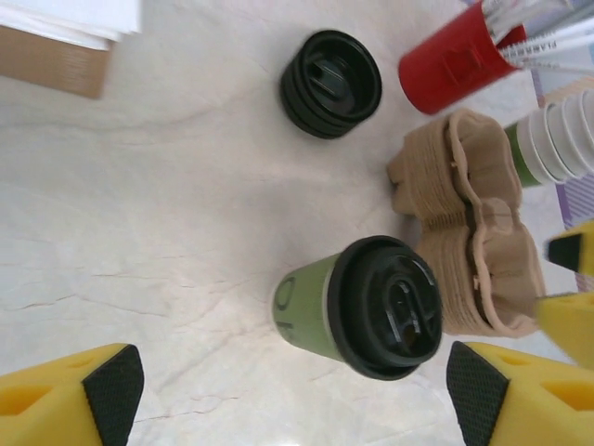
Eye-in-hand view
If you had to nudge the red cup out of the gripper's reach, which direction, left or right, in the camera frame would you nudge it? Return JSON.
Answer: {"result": "right"}
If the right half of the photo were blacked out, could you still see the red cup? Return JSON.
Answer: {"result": "no"}
